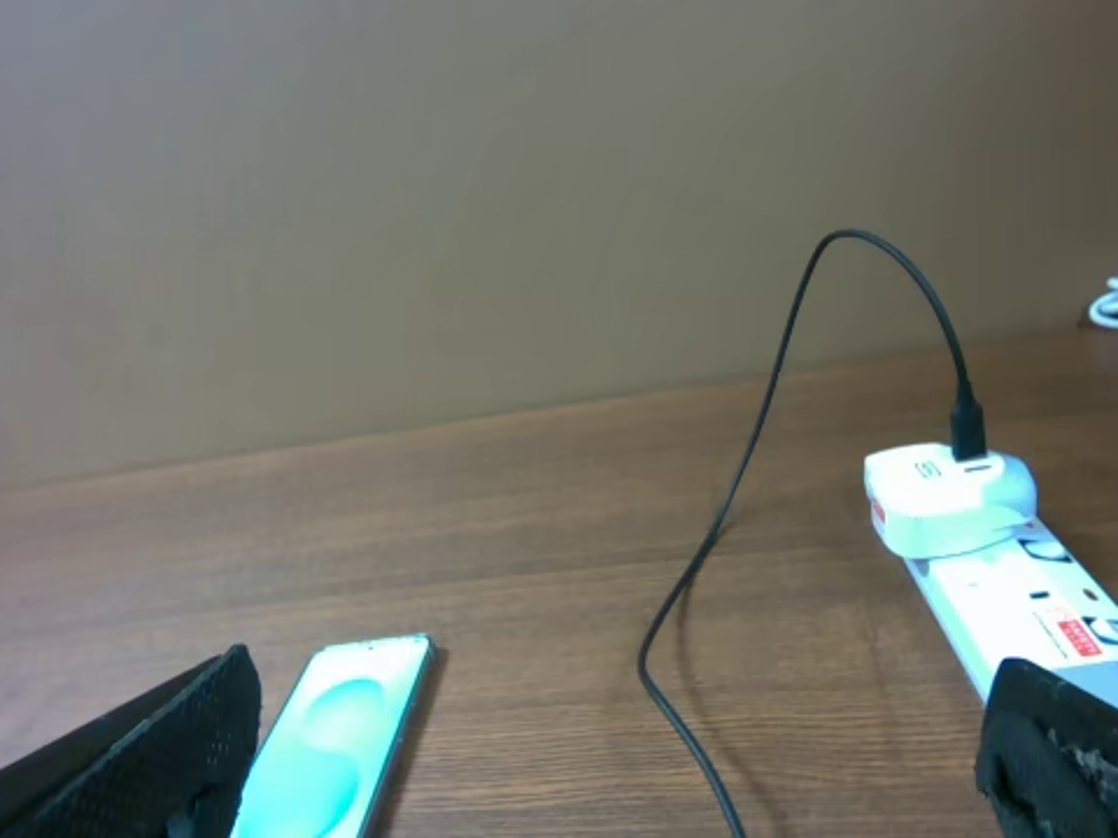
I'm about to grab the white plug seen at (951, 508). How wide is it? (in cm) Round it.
5 centimetres

